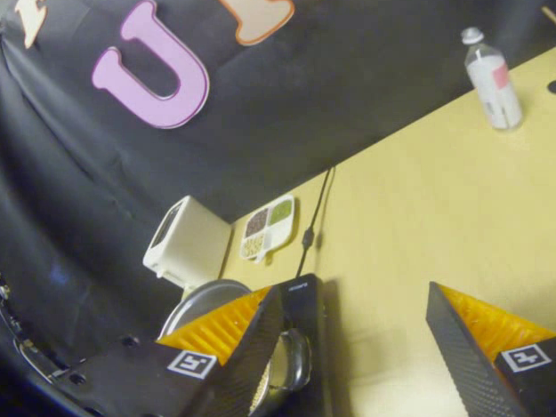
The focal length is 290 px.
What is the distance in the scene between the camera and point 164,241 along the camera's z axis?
1.970 ft

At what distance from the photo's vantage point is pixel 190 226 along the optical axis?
66.8 cm

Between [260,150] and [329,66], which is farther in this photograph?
[260,150]

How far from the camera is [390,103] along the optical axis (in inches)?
19.88

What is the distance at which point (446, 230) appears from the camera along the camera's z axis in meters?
0.334

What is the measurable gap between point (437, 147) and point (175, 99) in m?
0.551

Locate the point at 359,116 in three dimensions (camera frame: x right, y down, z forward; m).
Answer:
(0.162, -0.214, 0.536)

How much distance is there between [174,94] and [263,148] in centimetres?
24.7

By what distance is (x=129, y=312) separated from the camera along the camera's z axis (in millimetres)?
753

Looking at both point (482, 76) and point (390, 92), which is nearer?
point (482, 76)

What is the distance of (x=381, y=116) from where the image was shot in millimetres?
528

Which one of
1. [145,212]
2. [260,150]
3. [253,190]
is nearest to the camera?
[260,150]

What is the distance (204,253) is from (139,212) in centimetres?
34.7

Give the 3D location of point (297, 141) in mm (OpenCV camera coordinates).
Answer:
(40, -163, 604)

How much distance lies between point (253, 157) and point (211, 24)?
348mm

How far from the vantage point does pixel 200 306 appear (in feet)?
1.367

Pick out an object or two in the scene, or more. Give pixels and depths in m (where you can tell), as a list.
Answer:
- pot (278,369)
- small bottle (492,81): 0.280 m

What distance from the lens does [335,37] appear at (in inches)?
16.45
